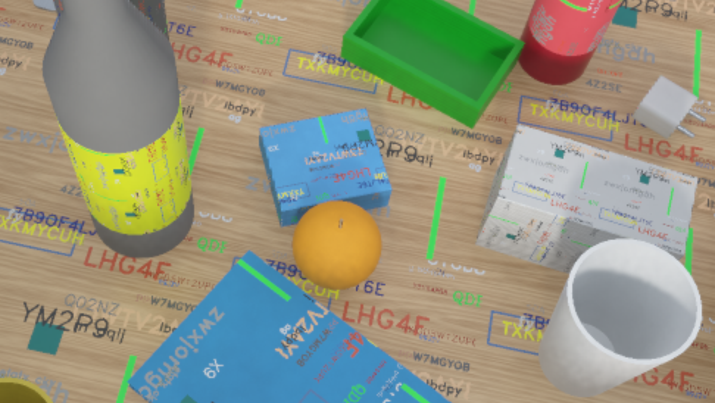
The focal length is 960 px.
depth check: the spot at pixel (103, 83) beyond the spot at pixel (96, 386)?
no
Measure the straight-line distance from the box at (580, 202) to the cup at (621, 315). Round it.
It comes to 3 inches.
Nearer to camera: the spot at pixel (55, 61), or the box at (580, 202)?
The spot at pixel (55, 61), by the look of it.
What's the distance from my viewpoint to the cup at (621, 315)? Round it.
Depth: 27 inches.
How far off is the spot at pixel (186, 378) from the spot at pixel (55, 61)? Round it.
My estimate is 9 inches.
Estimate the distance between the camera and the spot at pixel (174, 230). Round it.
Roughly 27 inches.
